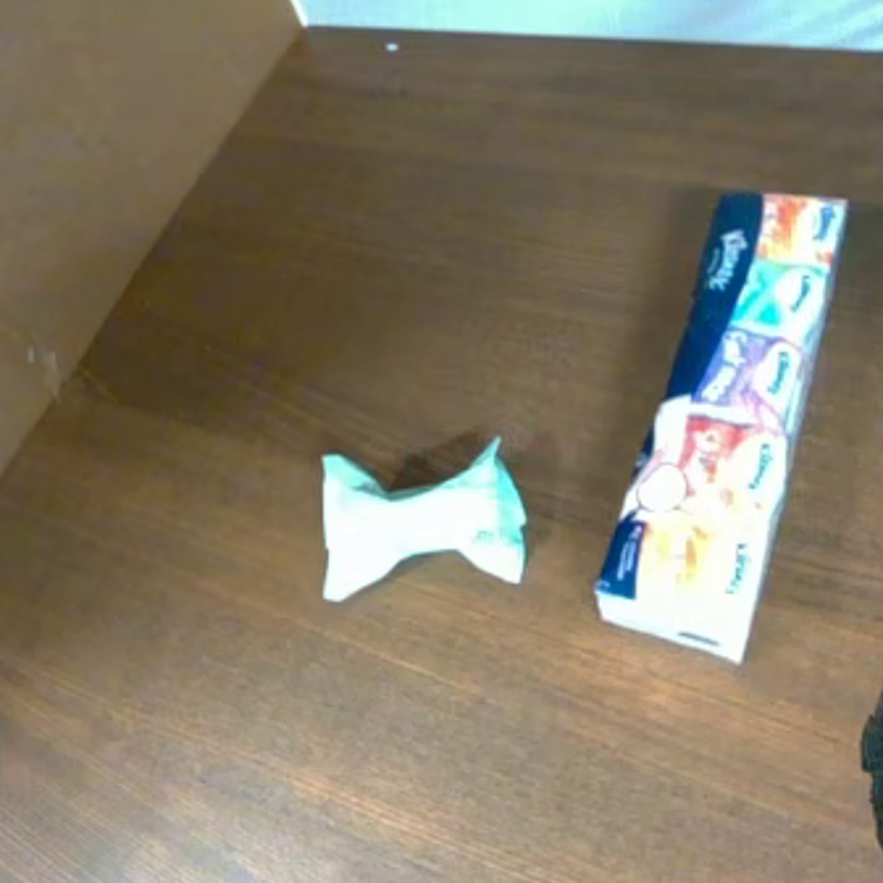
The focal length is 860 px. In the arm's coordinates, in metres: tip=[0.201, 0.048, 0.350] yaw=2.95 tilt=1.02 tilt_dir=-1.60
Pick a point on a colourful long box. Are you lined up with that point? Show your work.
Colourful long box: pixel (679, 584)
Spot straight below the gripper: (647, 879)
Error right in the picture: about 0.030 m
Error up in the picture: about 0.122 m
Picture right, in the arm's axes = (cos(yaw), sin(yaw)) = (cos(2.95), sin(2.95)) = (-0.982, 0.190)
Picture up, in the arm's axes = (-sin(yaw), cos(yaw)) = (-0.190, -0.982)
Move = error right * picture right + error up * picture up = 0.030 * (-0.982, 0.190) + 0.122 * (-0.190, -0.982) = (-0.053, -0.114) m
New position = tip + move = (0.201, 0.048) + (-0.053, -0.114) = (0.148, -0.066) m
Distance to move = sqrt((-0.053)^2 + (-0.114)^2) = 0.126 m
Lined up (within 0.02 m)? 0.126 >= 0.02, so no
